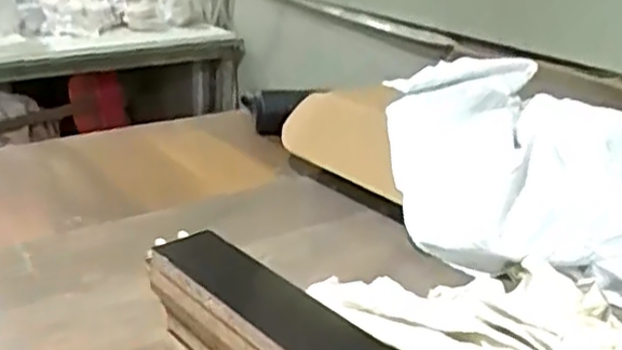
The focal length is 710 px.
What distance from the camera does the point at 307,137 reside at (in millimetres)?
995

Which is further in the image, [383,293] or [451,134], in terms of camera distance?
[451,134]

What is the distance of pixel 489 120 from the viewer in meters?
0.815

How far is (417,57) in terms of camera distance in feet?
4.405

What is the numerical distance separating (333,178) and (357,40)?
0.478 metres

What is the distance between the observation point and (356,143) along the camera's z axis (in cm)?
99.6

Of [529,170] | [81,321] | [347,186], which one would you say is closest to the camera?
[81,321]

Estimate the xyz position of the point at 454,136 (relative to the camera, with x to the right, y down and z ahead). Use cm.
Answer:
(16.0, -4.3, 82.2)

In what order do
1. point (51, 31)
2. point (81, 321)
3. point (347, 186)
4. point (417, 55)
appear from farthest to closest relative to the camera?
point (51, 31), point (417, 55), point (347, 186), point (81, 321)

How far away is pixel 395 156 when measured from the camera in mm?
842

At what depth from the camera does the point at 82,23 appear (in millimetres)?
1683

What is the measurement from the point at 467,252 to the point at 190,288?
0.353 meters

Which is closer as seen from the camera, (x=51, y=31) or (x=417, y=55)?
(x=417, y=55)

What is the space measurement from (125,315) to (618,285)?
491 millimetres

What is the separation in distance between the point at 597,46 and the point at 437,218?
1.278m

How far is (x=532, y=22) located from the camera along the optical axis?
181.1 cm

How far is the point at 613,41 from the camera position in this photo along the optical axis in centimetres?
187.8

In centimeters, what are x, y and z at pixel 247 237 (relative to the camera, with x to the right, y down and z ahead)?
(-7.1, 7.0, 79.3)

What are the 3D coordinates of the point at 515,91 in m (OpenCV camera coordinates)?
(0.263, -0.108, 0.954)

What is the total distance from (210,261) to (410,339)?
0.639 feet

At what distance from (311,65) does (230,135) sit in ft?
1.362

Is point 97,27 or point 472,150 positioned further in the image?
point 97,27

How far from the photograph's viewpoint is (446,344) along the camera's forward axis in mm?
618
